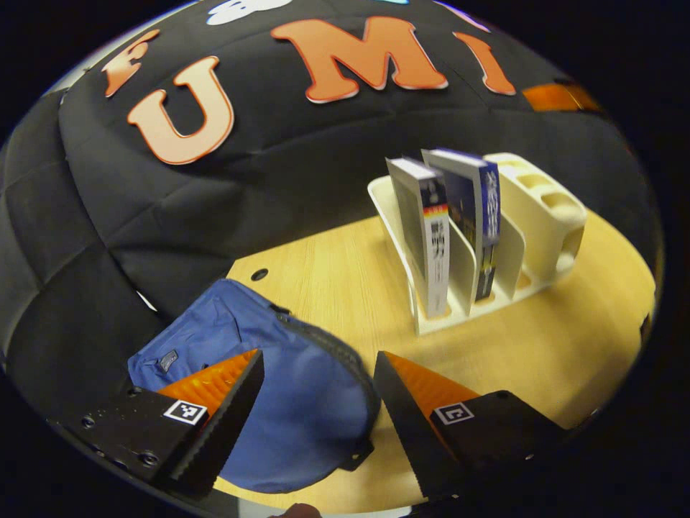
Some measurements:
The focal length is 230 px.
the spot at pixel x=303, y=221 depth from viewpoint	64.7 centimetres.
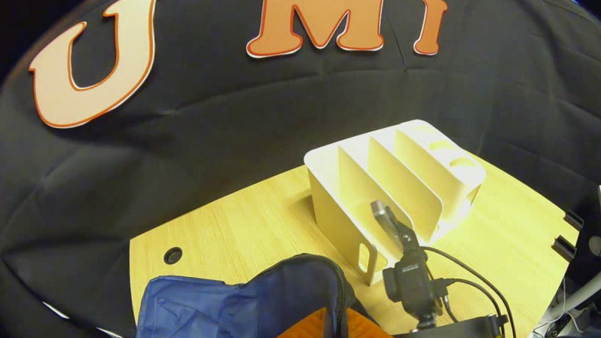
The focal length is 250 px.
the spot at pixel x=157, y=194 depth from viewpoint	50.3 centimetres.
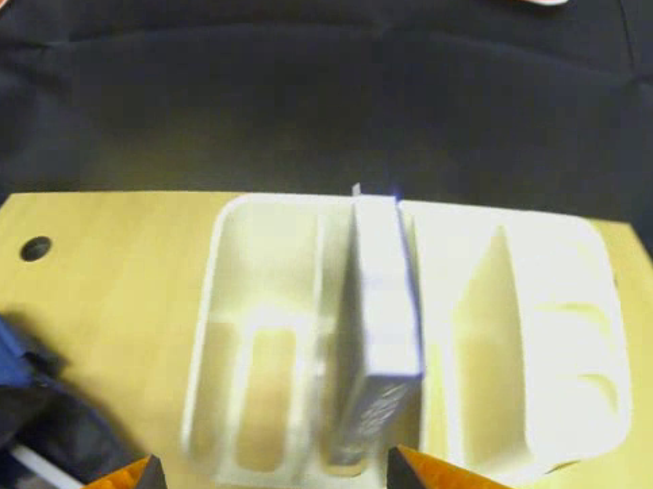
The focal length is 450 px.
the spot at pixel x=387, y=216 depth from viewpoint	28.5 centimetres.
